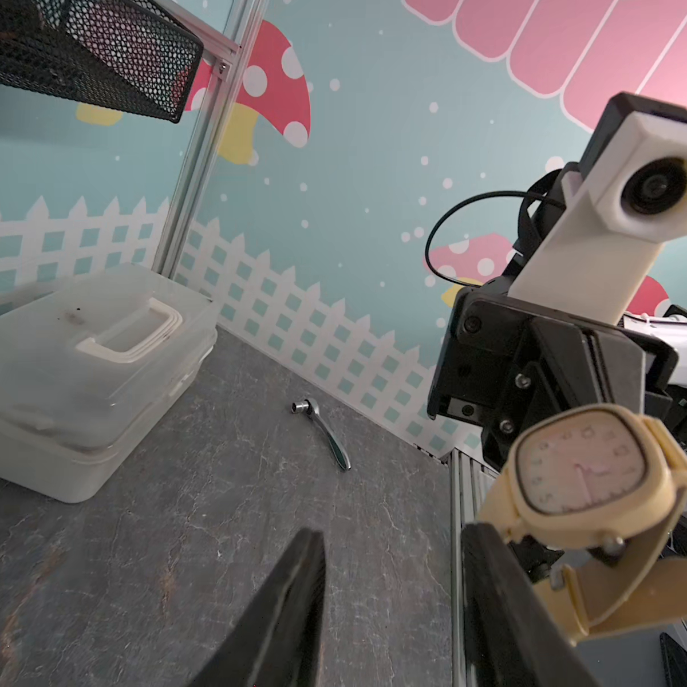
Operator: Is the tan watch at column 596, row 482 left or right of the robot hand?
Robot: Right
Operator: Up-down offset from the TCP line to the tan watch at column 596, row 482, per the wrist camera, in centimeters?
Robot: 1.6 centimeters up
